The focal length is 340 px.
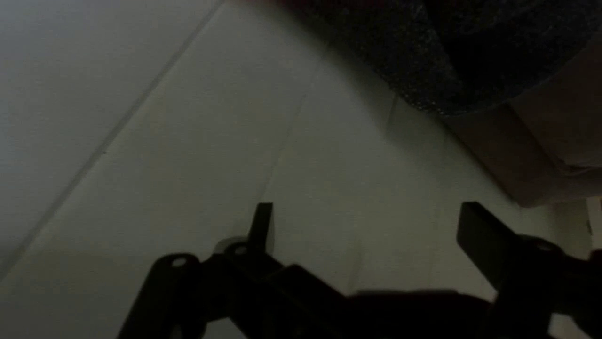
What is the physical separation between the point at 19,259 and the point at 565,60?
1.032 feet

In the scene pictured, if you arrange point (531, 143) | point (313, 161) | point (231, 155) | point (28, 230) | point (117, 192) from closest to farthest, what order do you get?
1. point (28, 230)
2. point (117, 192)
3. point (231, 155)
4. point (313, 161)
5. point (531, 143)

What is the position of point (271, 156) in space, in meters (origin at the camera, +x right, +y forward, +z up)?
(-0.021, 0.226, 0.010)

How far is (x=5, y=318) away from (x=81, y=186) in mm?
58

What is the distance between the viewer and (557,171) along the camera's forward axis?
34.5cm

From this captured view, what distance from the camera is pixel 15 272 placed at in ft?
0.457

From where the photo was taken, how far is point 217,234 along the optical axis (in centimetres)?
19.2

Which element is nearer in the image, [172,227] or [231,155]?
[172,227]

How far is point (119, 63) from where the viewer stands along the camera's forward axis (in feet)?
0.603

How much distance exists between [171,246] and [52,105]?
0.086 metres

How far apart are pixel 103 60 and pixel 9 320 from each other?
12.4cm

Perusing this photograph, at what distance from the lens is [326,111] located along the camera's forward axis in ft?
0.878

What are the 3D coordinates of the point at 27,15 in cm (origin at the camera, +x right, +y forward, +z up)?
(-13.2, 16.6, 7.5)

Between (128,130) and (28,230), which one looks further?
(128,130)

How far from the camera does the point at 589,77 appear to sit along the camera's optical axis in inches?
9.91

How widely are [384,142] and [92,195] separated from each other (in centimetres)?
22.2

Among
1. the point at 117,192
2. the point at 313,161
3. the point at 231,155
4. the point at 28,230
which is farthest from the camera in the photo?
the point at 313,161

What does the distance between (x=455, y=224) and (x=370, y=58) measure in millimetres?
177

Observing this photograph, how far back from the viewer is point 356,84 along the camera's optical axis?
298 mm

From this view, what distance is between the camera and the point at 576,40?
0.214m

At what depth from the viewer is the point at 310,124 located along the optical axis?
0.833 feet

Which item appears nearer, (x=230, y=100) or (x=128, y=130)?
(x=128, y=130)

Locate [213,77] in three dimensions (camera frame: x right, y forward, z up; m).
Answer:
(-0.056, 0.216, 0.058)
